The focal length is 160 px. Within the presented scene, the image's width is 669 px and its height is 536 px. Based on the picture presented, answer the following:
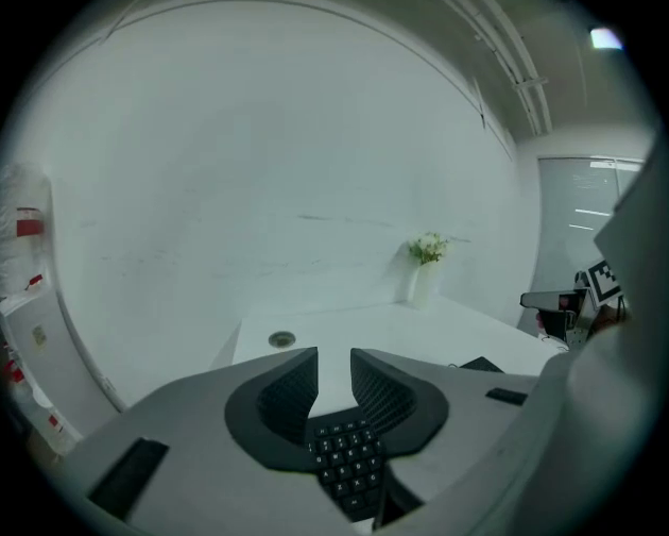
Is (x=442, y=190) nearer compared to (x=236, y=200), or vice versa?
(x=236, y=200)

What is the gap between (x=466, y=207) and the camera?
2.433 feet

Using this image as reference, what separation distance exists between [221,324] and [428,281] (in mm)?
711

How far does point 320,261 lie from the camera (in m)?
0.484

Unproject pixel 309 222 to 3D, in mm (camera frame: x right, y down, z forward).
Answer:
(-72, -130, 450)

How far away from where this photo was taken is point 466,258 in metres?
0.827

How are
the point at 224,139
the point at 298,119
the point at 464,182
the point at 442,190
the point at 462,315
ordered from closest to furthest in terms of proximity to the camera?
the point at 224,139
the point at 298,119
the point at 462,315
the point at 442,190
the point at 464,182

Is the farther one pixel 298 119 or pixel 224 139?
pixel 298 119

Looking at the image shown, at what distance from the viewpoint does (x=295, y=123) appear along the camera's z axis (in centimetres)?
37.2

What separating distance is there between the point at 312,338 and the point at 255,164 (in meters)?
0.489

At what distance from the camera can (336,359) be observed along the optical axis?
1.075ft

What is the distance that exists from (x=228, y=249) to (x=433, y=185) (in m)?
0.829

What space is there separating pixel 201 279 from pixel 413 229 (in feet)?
2.464

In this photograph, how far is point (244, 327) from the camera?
15.42 inches

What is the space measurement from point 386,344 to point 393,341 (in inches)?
0.98

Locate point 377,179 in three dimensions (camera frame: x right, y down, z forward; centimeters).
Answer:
(14.8, -30.7, 50.2)

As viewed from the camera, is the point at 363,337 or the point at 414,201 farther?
the point at 414,201

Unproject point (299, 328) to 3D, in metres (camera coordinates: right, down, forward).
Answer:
(-0.096, 0.168, 0.427)

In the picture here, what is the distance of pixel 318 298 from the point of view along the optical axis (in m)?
0.506

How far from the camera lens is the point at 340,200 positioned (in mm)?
470

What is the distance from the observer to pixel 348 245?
1.668 feet

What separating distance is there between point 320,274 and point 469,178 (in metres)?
1.057

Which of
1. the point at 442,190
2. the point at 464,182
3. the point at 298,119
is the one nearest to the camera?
the point at 298,119
